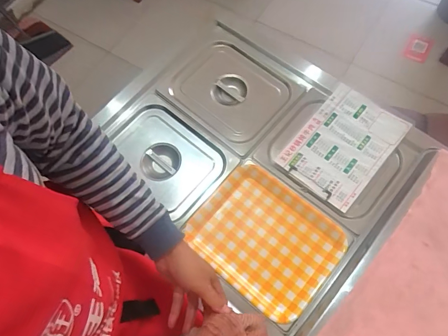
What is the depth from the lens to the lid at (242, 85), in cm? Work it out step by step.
Edges: (194, 61), (269, 121)
Physical size parallel to the image plane ≈ 26.7 cm
Size in the image = √((269 − 194)² + (121 − 61)²) = 96 px
Focal length ≈ 350 px
Depth = focal length × physical size / size in the image = 350 × 26.7 / 96 = 97.3 cm
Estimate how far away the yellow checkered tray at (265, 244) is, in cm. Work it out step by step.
Edges: (210, 196), (321, 284)
Physical size parallel to the image plane ≈ 32.8 cm
Size in the image = √((321 − 210)² + (284 − 196)²) = 142 px
Depth = focal length × physical size / size in the image = 350 × 32.8 / 142 = 80.8 cm
